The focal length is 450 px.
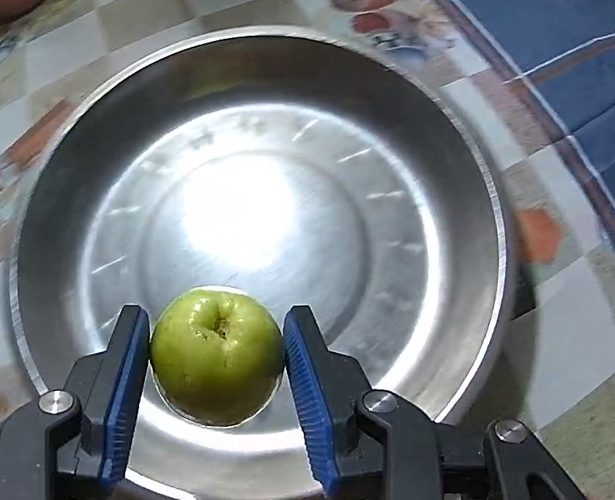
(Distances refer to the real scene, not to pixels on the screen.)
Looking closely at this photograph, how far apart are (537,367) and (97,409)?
0.193 meters

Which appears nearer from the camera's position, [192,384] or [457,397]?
[192,384]

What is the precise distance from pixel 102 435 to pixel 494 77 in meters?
0.271

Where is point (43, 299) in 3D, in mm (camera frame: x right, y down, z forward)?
(-126, 27, 190)

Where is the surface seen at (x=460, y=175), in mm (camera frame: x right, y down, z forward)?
(73, -33, 202)

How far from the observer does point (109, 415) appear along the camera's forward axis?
2.85 inches

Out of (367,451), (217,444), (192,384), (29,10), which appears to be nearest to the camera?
(367,451)

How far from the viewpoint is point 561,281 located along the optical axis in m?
0.204

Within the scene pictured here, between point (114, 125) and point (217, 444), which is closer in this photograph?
point (217, 444)

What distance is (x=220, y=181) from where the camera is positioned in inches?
9.06

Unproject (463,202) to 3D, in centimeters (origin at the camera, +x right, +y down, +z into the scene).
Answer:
(7.4, -2.0, 20.1)

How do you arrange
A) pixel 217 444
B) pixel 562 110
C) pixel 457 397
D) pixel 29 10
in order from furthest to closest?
pixel 29 10, pixel 562 110, pixel 217 444, pixel 457 397

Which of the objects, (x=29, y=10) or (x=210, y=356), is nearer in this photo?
(x=210, y=356)

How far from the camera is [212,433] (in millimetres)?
185

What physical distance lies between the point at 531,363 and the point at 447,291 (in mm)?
57

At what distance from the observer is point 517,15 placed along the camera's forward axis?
26.6 centimetres

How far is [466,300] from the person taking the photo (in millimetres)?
189

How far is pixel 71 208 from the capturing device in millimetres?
213

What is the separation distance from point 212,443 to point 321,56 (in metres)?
0.197

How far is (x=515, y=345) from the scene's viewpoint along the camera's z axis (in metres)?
0.196

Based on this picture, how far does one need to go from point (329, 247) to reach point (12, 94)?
0.251 metres

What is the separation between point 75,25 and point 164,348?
29.9 cm

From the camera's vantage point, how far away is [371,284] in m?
0.210
